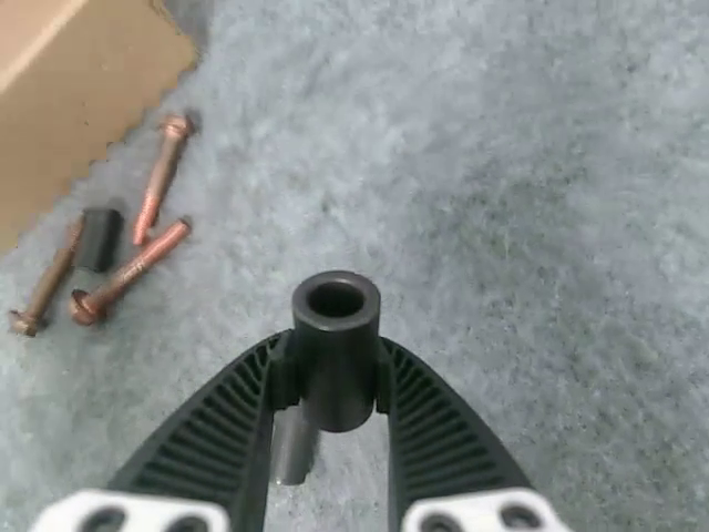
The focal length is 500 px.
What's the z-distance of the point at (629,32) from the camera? ~8.5 in
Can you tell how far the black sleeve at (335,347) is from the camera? ~4.2 in
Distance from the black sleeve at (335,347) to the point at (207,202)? ~7.1 in
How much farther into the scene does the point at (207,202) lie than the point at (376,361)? ~5.6 in
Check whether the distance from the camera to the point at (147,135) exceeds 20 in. No
